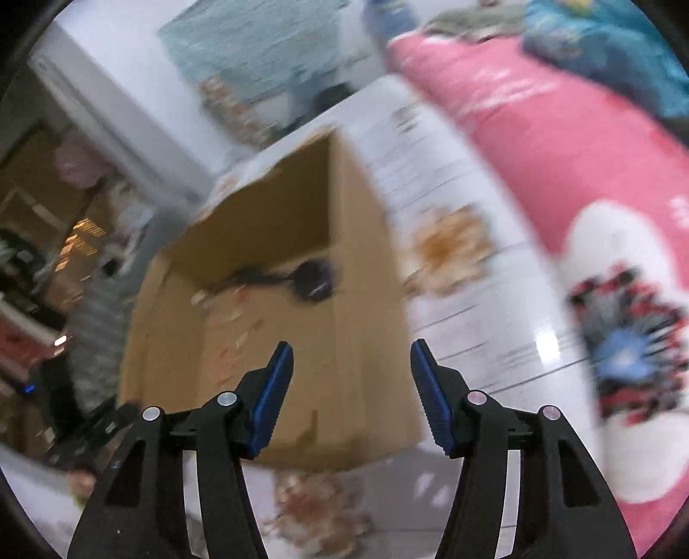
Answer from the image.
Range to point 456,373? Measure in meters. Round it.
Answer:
0.09 meters.
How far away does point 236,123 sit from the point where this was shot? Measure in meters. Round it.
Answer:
1.58 meters.
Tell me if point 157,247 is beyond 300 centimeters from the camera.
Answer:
No.
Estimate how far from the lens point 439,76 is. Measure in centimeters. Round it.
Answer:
32 centimeters.
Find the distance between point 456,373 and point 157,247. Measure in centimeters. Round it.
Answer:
176 centimeters.
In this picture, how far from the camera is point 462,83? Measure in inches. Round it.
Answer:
11 inches.
